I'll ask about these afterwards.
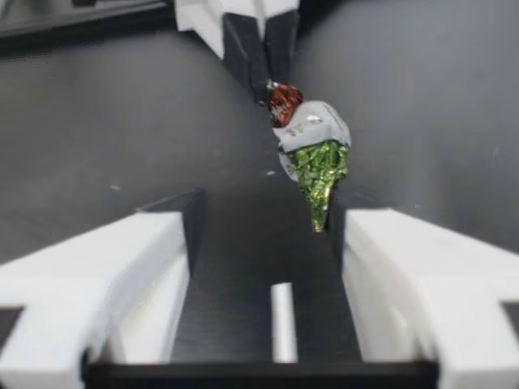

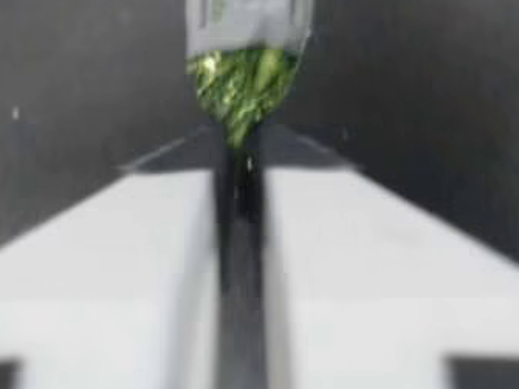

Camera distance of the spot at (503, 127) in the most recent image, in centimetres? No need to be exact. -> ~35 centimeters.
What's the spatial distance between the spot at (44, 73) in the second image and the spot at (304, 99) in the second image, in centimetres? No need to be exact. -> ~12 centimeters.
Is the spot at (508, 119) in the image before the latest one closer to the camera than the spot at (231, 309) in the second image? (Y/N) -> N.
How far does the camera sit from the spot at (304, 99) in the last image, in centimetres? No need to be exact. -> ~38 centimeters.
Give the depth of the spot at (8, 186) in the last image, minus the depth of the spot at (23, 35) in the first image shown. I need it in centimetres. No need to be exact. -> -16 centimeters.
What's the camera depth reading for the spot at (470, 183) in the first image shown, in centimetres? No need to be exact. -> ~40 centimeters.
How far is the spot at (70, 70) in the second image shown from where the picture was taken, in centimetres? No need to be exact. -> ~42 centimeters.
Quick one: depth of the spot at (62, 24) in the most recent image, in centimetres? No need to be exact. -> ~44 centimeters.
